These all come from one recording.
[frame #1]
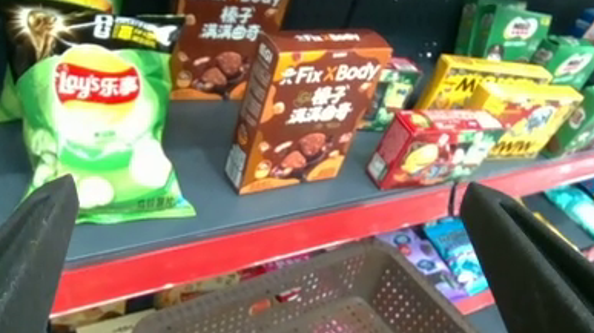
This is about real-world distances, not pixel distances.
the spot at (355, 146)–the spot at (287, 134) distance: 19.7 centimetres.
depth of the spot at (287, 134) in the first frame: 52.5 centimetres.
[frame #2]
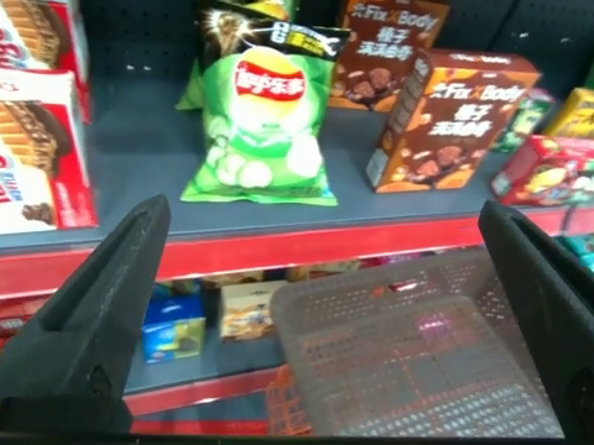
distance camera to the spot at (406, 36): 55.2 centimetres.
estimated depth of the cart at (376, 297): 54.0 centimetres.
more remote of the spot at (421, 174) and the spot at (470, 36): The spot at (470, 36).
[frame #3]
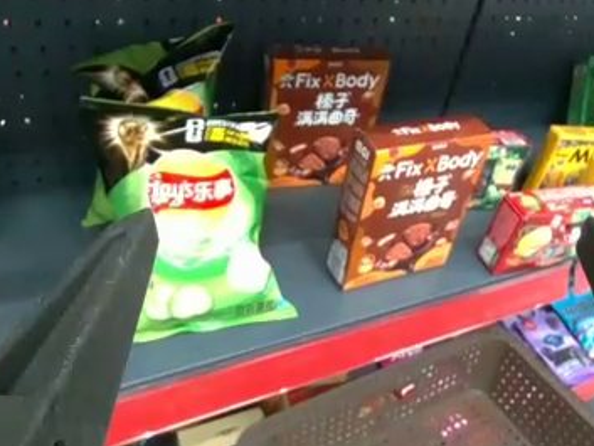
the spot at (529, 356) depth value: 62.5 centimetres.
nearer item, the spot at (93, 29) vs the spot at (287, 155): The spot at (93, 29).
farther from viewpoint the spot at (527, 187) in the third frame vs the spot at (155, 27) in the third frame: The spot at (527, 187) in the third frame.
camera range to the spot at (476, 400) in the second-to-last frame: 51.8 centimetres.
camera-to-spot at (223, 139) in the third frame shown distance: 51.8 centimetres.
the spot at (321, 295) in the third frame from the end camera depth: 63.9 centimetres.
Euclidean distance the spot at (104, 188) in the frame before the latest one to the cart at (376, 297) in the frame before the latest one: 35.3 centimetres.
